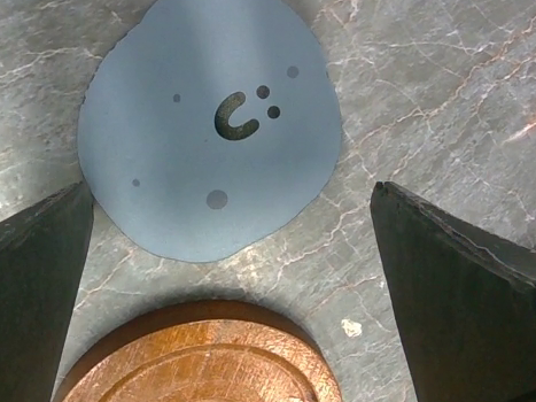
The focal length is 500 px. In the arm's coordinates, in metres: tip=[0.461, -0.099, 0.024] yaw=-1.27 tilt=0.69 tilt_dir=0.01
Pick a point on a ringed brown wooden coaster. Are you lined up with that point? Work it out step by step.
Ringed brown wooden coaster: pixel (209, 355)
Going straight down, the gripper lands at: (223, 180)
Error right in the picture ≈ -0.007 m
Error up in the picture ≈ -0.060 m
Picture right, in the arm's axes = (cos(yaw), sin(yaw)) = (cos(-1.27), sin(-1.27)) = (0.296, -0.955)
Picture up, in the arm's axes = (-sin(yaw), cos(yaw)) = (0.955, 0.296)
Move = error right * picture right + error up * picture up = -0.007 * (0.296, -0.955) + (-0.060) * (0.955, 0.296) = (-0.059, -0.011) m
Goal = tip + move = (0.461, -0.099) + (-0.059, -0.011) = (0.402, -0.110) m
Length of the move = sqrt((-0.059)^2 + (-0.011)^2) = 0.060 m
Lined up (within 0.02 m)? 0.060 >= 0.02, so no
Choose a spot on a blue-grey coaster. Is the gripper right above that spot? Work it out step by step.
Blue-grey coaster: pixel (209, 128)
Going straight down, the gripper lands at: (223, 180)
Error right in the picture ≈ -0.005 m
Error up in the picture ≈ 0.017 m
Picture right, in the arm's axes = (cos(yaw), sin(yaw)) = (cos(-1.27), sin(-1.27)) = (0.296, -0.955)
Picture up, in the arm's axes = (-sin(yaw), cos(yaw)) = (0.955, 0.296)
Move = error right * picture right + error up * picture up = -0.005 * (0.296, -0.955) + 0.017 * (0.955, 0.296) = (0.015, 0.010) m
Goal = tip + move = (0.461, -0.099) + (0.015, 0.010) = (0.476, -0.089) m
Length of the move = sqrt(0.015^2 + 0.010^2) = 0.018 m
Lined up (within 0.02 m)? 0.018 < 0.02, so yes
